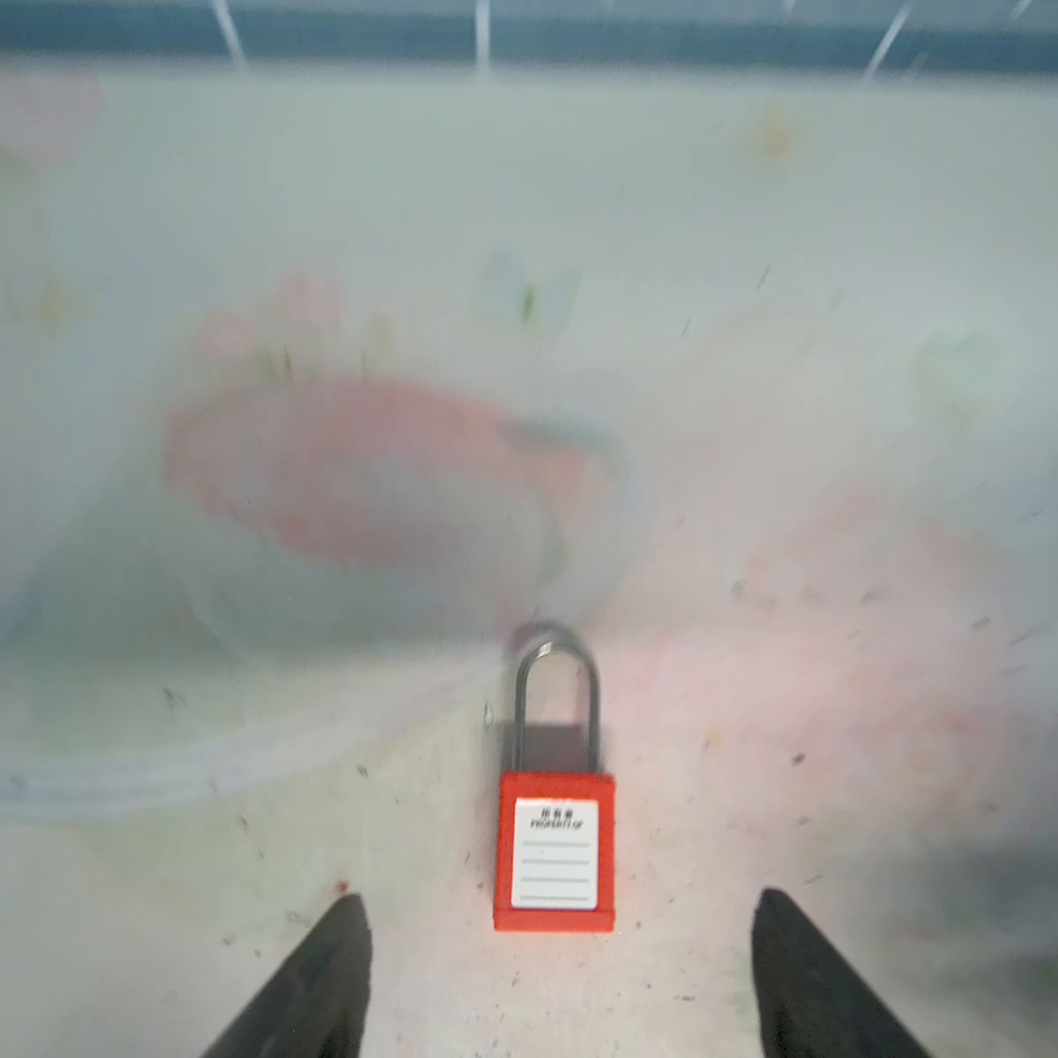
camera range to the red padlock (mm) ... 194
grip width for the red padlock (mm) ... 37
